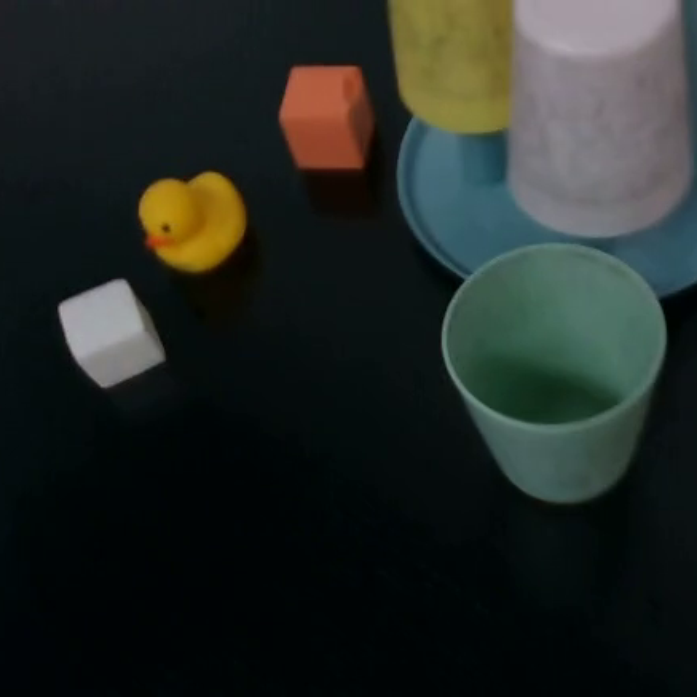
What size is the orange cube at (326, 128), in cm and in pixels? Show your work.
Physical span ≈ 5.1 cm
Edges: (326, 67), (326, 169)
Apparent span = 169 - 67 = 102 px
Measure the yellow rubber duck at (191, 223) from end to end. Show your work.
Physical span ≈ 5.0 cm
Edges: (145, 231), (246, 215)
Apparent span = √((246 - 145)² + (231 - 215)²) = 102 px
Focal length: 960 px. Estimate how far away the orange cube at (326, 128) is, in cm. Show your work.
Depth = focal length · physical span / apparent span = 960 · 5.1 / 102 = 48.0 cm
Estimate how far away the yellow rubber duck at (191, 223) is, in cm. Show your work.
Depth = focal length · physical span / apparent span = 960 · 5.0 / 102 = 47.1 cm
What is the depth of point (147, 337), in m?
0.448
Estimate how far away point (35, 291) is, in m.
0.488
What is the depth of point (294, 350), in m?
0.453
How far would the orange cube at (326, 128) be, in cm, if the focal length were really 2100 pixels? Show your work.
Depth = focal length · physical span / apparent span = 2100 · 5.1 / 102 = 105.0 cm
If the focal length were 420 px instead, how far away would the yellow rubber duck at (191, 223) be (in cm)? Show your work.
Depth = focal length · physical span / apparent span = 420 · 5.0 / 102 = 20.6 cm
